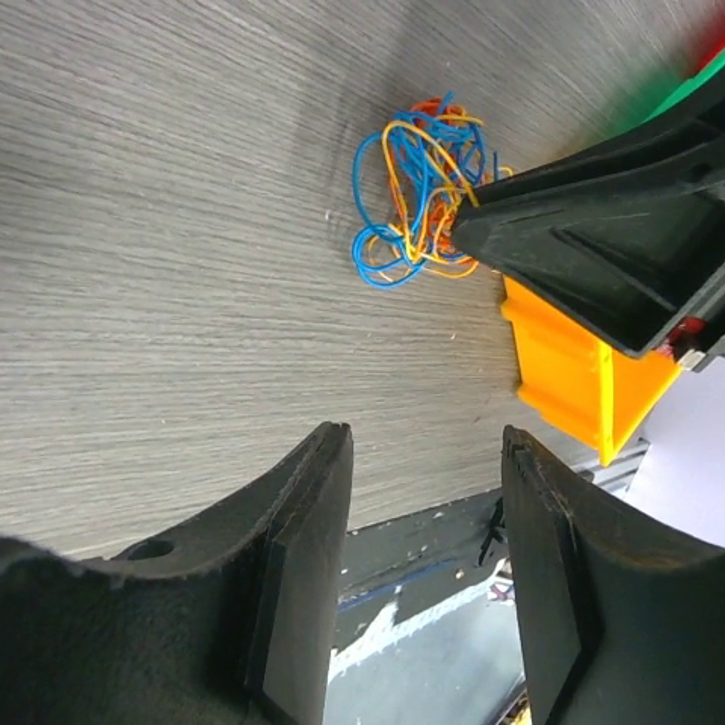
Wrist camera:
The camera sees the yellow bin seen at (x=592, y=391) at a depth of 36 centimeters.
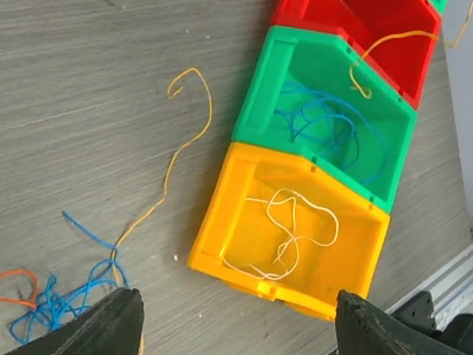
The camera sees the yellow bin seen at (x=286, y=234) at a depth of 48 centimeters.
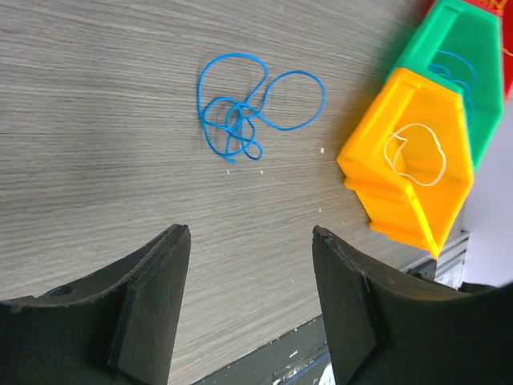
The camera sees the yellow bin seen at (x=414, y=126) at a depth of 36 centimeters.
